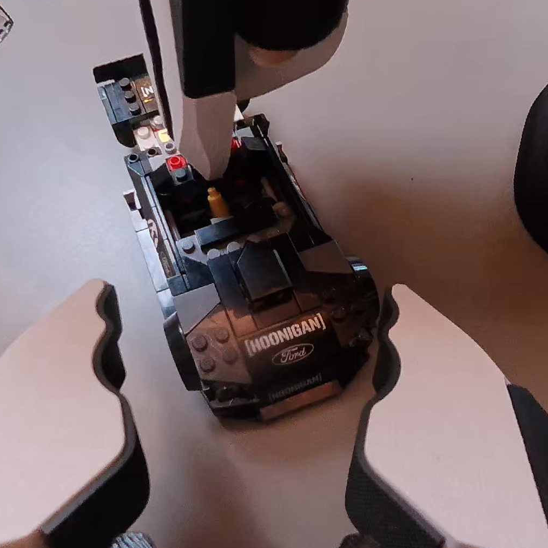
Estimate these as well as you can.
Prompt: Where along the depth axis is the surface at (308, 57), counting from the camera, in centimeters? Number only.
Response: 14.2

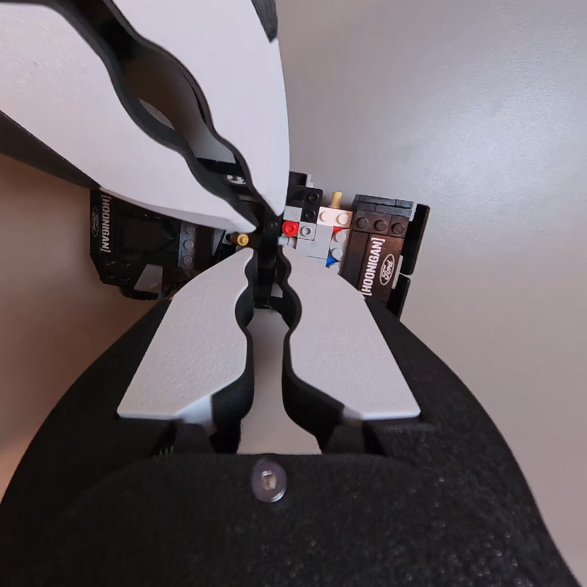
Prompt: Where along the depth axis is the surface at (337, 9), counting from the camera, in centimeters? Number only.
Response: 13.2

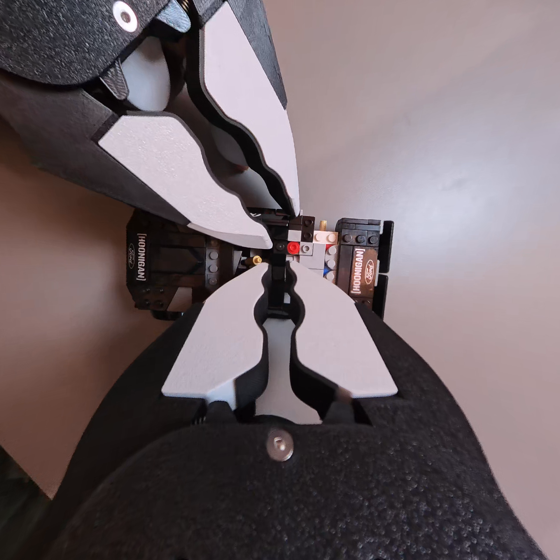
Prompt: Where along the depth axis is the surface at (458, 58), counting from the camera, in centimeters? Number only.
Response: 15.9

